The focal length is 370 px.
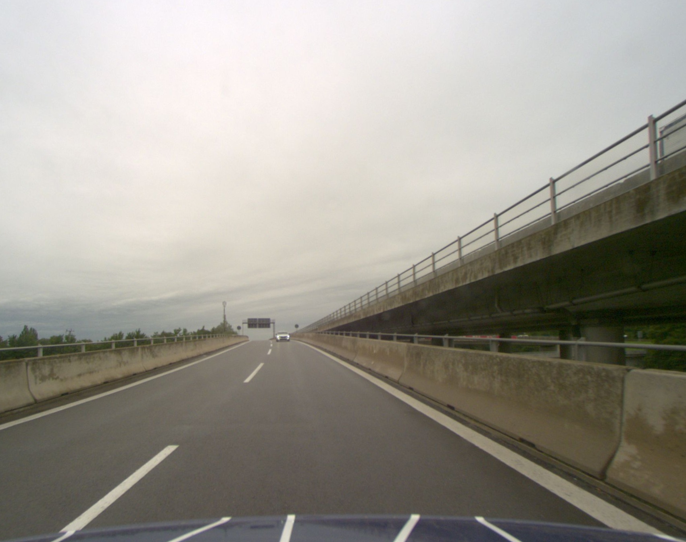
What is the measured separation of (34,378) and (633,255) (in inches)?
548

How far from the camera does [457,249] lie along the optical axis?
558 inches

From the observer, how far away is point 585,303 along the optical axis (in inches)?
431

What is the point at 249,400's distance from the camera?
811 centimetres

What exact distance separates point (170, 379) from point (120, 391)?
245 centimetres

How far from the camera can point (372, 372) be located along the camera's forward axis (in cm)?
1179

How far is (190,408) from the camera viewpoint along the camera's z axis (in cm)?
731

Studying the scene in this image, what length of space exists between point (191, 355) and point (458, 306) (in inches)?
584

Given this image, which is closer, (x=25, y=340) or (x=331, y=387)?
(x=331, y=387)

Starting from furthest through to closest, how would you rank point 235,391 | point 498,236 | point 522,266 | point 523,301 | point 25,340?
point 25,340 → point 523,301 → point 498,236 → point 522,266 → point 235,391

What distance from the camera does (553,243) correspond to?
917 cm

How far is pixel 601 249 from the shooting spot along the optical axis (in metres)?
8.09

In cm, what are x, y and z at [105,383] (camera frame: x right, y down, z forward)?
(-723, 334, 986)

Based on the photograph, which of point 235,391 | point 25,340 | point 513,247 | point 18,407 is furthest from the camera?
point 25,340

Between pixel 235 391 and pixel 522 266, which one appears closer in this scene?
pixel 235 391

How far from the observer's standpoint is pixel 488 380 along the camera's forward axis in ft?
18.1

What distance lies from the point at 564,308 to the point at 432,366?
20.4 ft

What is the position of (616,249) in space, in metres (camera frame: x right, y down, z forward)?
(5.71, -0.36, 8.94)

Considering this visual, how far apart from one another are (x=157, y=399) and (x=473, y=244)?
35.6 feet

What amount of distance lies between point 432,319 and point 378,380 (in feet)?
47.1

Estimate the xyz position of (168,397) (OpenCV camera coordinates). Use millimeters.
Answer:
(-4500, 3223, 8530)

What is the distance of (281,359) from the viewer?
18.4 metres

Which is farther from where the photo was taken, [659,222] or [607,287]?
[607,287]
